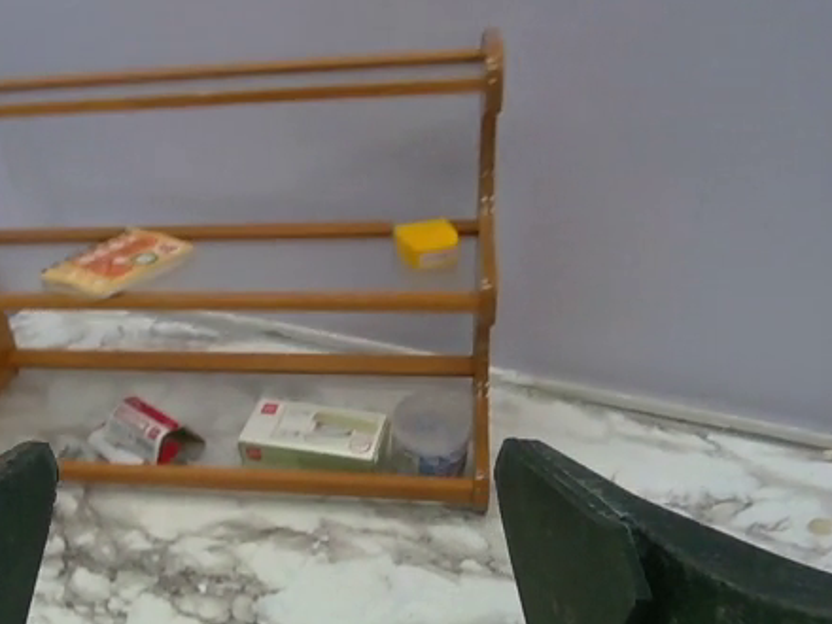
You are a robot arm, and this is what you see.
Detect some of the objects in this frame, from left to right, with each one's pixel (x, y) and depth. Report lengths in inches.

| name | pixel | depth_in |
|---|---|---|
| white green box | [277, 433] | 23.3 |
| yellow box | [432, 244] | 21.6 |
| clear plastic container | [432, 430] | 22.1 |

